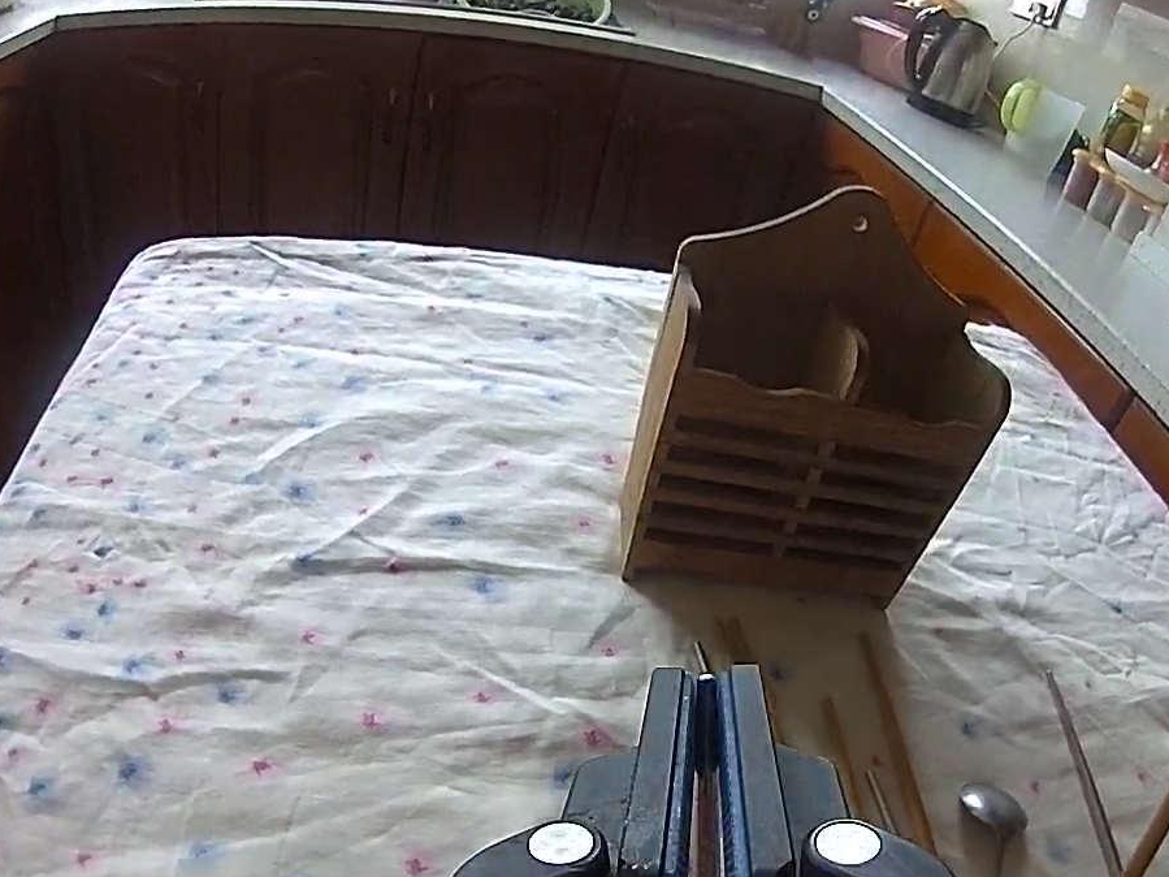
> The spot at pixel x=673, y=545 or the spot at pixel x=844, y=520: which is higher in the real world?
the spot at pixel x=844, y=520
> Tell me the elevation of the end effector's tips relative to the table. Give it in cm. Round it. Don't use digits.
sixteen centimetres
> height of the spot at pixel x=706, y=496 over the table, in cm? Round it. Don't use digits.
five centimetres
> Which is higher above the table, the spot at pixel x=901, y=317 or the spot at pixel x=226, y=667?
the spot at pixel x=901, y=317
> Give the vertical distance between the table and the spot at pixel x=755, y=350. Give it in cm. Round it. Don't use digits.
ten centimetres
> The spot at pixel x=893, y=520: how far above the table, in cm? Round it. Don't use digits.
five centimetres
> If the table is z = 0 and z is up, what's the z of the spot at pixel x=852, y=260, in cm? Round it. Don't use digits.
fifteen centimetres
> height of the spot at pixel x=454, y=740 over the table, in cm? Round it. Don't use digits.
zero centimetres
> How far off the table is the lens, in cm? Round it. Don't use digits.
twenty-seven centimetres
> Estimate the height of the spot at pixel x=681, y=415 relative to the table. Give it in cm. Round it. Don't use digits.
nine centimetres
